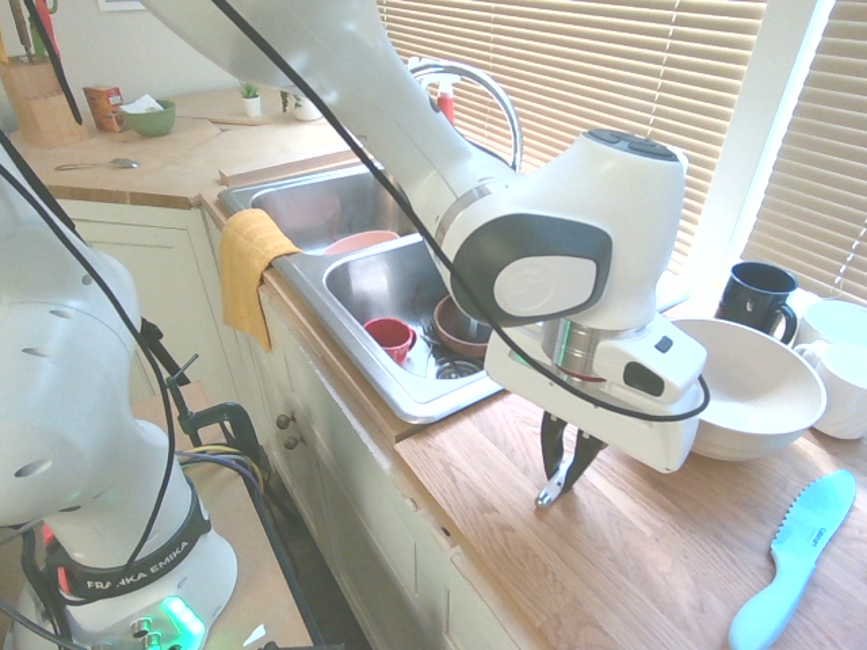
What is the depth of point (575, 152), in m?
0.357
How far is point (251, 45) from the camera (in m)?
0.254
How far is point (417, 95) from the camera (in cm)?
38.9
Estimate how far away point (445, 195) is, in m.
0.397
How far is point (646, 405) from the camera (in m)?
0.415
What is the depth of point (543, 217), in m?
0.341
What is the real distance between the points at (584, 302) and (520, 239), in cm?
6.8
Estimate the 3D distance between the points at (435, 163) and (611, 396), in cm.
23.8
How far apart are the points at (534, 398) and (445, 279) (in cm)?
19.0
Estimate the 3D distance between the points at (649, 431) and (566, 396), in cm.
7.5
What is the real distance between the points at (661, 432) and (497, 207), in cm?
22.7
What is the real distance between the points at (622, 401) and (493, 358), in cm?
13.0
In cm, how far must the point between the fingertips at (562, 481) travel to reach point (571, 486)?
2.1
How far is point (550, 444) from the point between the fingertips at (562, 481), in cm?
5.3
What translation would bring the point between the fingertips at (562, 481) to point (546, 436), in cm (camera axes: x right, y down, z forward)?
-2.2, -5.1, -2.6
